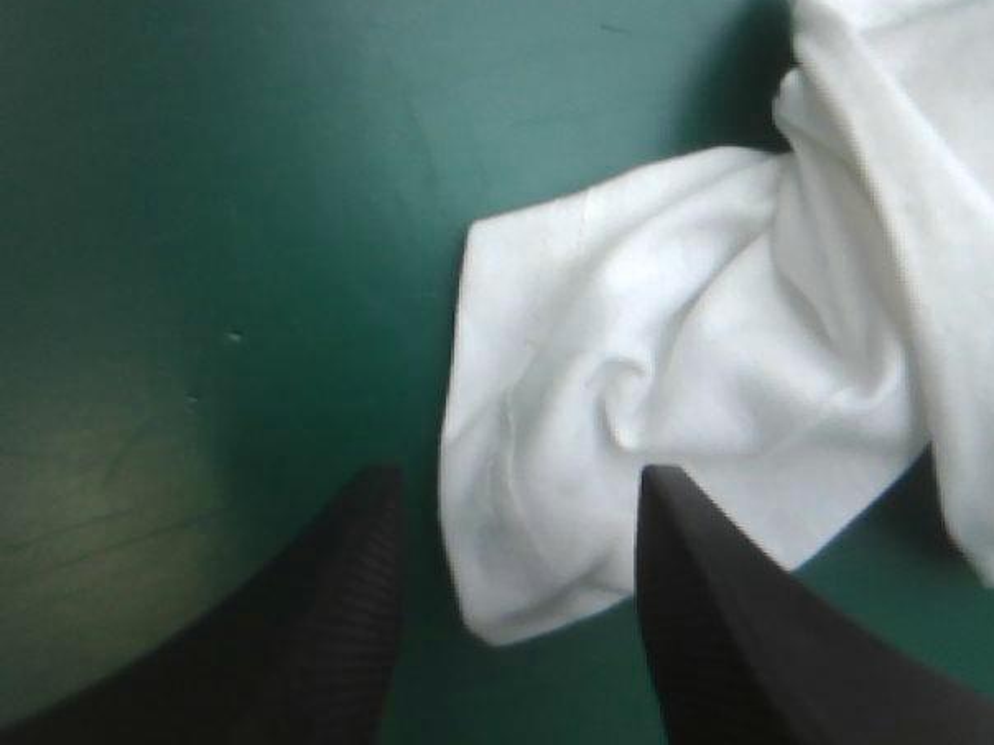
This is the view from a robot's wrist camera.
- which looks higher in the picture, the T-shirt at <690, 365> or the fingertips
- the T-shirt at <690, 365>
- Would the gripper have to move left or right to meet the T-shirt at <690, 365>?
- right
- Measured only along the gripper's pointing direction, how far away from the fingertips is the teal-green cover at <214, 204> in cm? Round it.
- 3 centimetres
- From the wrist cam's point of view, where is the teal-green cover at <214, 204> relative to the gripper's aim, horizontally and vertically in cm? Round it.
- left: 5 centimetres, up: 4 centimetres
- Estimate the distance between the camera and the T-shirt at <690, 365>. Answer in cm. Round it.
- 13 centimetres
